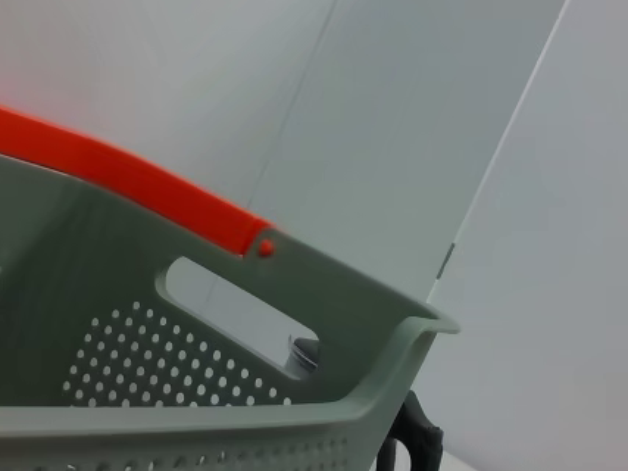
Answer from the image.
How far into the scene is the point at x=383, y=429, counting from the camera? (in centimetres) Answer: 37.4 centimetres.
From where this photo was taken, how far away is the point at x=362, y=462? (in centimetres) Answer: 37.0 centimetres.
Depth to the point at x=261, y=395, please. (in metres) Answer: 0.451 metres.
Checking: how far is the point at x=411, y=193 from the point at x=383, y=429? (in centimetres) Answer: 52.2 centimetres.
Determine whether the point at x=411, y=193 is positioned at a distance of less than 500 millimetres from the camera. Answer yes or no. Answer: No.
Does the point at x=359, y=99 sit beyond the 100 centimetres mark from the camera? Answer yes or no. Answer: No.
